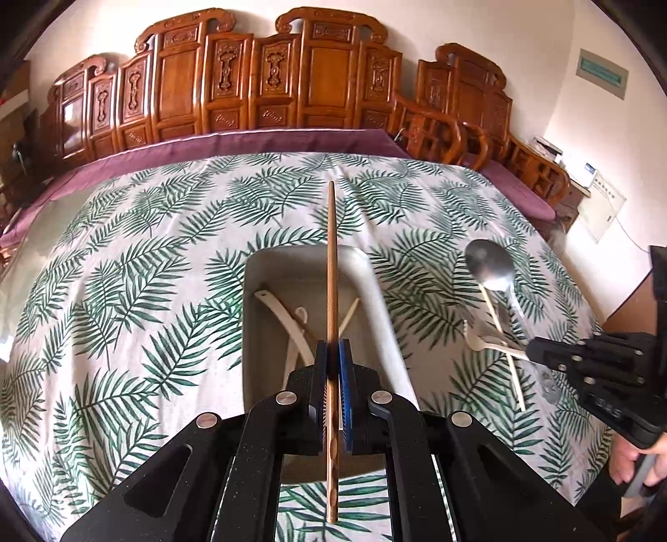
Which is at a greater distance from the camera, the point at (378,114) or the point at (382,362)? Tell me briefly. I'd go with the point at (378,114).
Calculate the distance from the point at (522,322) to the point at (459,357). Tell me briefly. Approximately 14.6 cm.
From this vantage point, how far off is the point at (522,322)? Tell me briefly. Around 29.9 cm.
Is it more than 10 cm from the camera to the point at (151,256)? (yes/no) Yes.
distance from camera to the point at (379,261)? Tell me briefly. Roughly 33.5 cm.
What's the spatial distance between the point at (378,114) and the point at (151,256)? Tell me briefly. About 117.5 cm.
